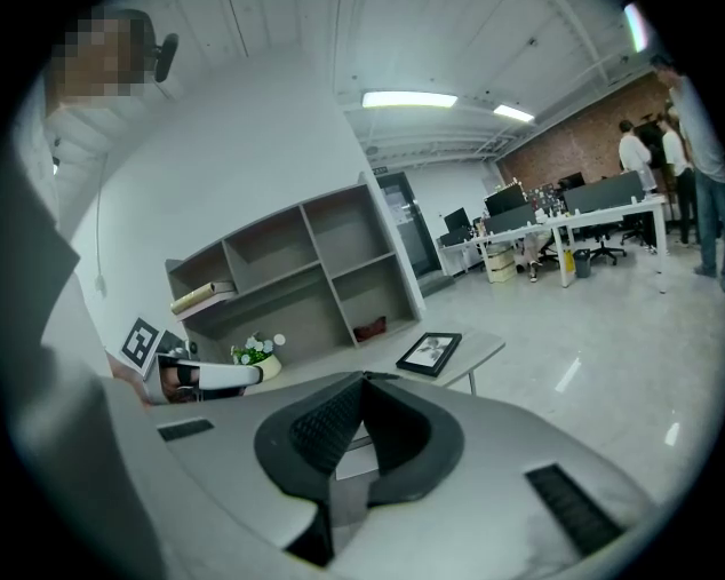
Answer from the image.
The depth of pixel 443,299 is 2.883 m.
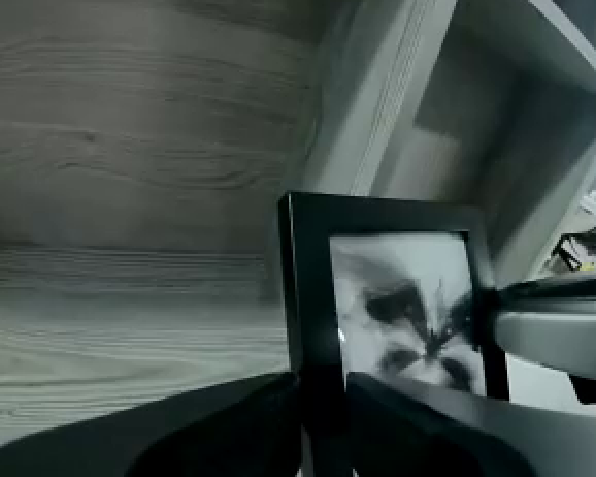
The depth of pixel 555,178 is 0.263 m.
